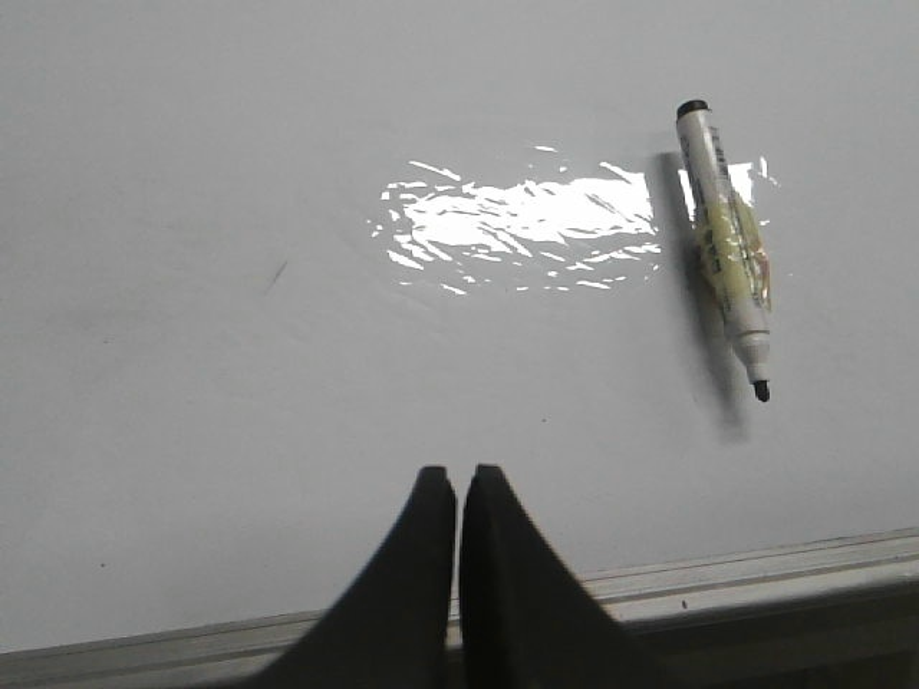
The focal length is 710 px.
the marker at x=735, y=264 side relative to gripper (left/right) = Right.
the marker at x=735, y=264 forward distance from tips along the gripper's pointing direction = 0.164 meters.
